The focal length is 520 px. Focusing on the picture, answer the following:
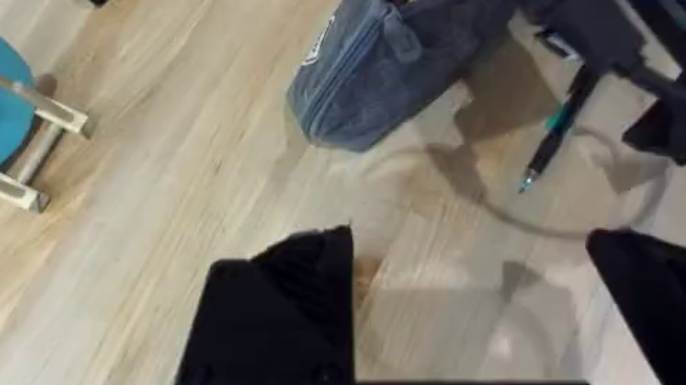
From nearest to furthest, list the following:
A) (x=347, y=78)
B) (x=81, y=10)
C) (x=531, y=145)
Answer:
(x=347, y=78) < (x=531, y=145) < (x=81, y=10)

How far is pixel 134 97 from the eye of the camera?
42.8 cm

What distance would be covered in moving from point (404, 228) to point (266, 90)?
157mm

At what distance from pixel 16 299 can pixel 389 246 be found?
0.283 m

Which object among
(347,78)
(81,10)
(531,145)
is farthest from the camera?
(81,10)

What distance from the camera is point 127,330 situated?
0.379 metres

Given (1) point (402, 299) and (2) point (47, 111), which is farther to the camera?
(2) point (47, 111)

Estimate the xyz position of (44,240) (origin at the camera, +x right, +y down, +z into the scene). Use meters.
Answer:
(-0.229, 0.037, 0.403)

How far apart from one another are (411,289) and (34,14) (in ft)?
1.305

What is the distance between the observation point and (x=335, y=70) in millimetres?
331

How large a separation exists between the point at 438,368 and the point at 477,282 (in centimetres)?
6.6

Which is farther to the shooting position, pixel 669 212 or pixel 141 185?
pixel 141 185

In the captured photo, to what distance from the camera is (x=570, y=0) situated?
0.163m

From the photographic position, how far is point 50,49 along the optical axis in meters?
0.448

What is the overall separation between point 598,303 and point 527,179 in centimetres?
9.9

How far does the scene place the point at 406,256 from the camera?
1.229 ft

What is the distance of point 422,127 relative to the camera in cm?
40.0

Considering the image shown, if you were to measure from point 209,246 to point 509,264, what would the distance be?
220 millimetres

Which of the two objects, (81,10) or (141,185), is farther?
(81,10)

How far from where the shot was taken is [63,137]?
16.72 inches

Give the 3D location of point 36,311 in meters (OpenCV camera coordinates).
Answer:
(-0.228, 0.089, 0.389)

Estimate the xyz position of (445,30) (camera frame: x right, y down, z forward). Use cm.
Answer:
(6.8, -10.7, 34.4)

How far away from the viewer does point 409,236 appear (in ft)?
1.241
